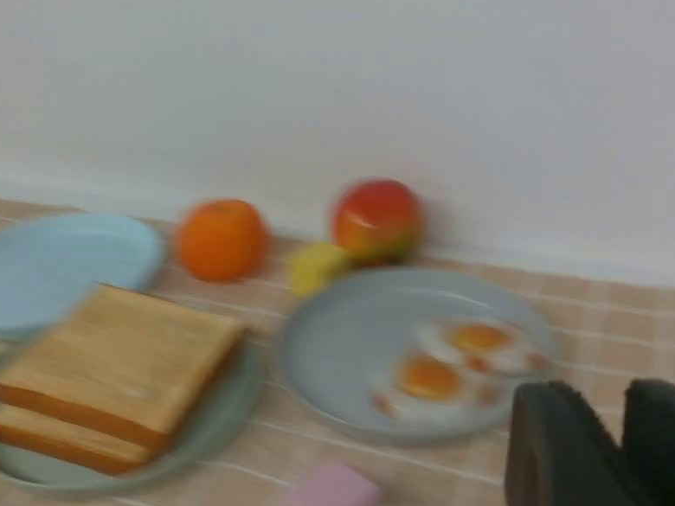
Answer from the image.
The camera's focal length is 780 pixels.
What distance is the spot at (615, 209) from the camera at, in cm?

~61.8 cm.

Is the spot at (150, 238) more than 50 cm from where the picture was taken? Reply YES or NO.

YES.

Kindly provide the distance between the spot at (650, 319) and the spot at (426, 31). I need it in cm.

~26.4 cm.

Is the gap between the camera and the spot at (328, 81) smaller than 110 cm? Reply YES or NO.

YES.

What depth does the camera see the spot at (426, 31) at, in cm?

~59.5 cm.

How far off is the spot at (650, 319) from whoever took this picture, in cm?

~57.6 cm.

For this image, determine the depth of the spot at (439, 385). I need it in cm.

~50.7 cm.

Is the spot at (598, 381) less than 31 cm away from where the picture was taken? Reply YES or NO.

NO.

